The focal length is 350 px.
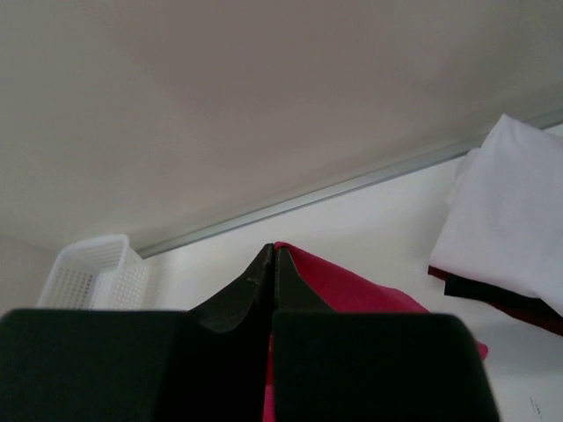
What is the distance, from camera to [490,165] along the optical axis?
0.431m

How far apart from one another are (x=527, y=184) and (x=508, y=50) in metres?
0.186

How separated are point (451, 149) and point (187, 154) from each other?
454 mm

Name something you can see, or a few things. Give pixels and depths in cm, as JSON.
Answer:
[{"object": "white t-shirt", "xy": [510, 194], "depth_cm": 41.1}]

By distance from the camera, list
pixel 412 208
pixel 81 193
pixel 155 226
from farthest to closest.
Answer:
pixel 155 226, pixel 81 193, pixel 412 208

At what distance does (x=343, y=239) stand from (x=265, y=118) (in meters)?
0.248

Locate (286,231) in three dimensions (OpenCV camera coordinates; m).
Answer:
(-0.006, 0.045, 0.676)

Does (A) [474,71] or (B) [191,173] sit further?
(B) [191,173]

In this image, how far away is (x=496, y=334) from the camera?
0.439 meters

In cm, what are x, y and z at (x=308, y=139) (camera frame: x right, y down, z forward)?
(3.1, -11.5, 57.3)

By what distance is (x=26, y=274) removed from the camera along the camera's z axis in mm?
813

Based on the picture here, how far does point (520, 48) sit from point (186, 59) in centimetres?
43.8

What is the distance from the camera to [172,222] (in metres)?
0.778

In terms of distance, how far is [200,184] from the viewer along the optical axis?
2.167 ft

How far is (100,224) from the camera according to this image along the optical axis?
30.25 inches

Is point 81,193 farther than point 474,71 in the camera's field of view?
Yes

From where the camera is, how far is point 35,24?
0.385 metres

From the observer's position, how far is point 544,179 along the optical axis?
402mm
